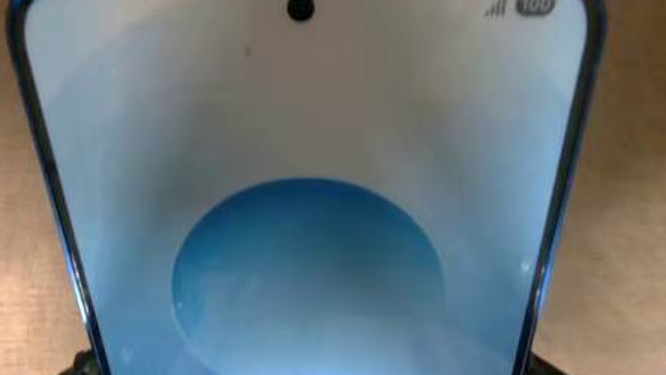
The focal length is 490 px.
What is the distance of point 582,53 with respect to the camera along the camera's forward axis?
6.5 cm

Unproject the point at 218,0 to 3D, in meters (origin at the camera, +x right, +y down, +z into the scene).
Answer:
(-0.015, -0.024, 0.063)

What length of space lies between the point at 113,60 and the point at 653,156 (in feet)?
0.456

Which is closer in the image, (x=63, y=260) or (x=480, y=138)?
(x=480, y=138)

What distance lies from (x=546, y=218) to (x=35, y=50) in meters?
0.077

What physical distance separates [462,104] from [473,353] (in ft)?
0.142

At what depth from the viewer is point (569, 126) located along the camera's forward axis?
0.069 metres

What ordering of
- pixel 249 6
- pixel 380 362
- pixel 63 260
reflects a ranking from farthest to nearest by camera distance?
pixel 63 260 → pixel 380 362 → pixel 249 6

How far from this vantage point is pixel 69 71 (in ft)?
0.217

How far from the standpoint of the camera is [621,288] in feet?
0.517

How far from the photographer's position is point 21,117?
0.402 feet

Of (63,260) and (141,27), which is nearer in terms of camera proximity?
(141,27)

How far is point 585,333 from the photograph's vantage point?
0.165 metres

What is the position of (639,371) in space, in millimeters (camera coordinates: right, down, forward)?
(110, 66, 175)

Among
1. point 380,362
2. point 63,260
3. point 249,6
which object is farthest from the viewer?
point 63,260

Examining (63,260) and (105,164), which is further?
(63,260)

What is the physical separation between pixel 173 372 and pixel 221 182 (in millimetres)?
38

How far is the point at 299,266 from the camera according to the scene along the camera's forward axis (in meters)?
0.077

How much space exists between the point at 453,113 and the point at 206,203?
38mm

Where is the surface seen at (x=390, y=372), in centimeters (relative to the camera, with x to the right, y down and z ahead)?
(1.0, 3.3, 8.5)

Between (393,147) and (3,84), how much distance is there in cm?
10.5

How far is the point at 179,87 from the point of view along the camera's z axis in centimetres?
6.7

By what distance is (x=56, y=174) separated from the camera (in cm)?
7.1
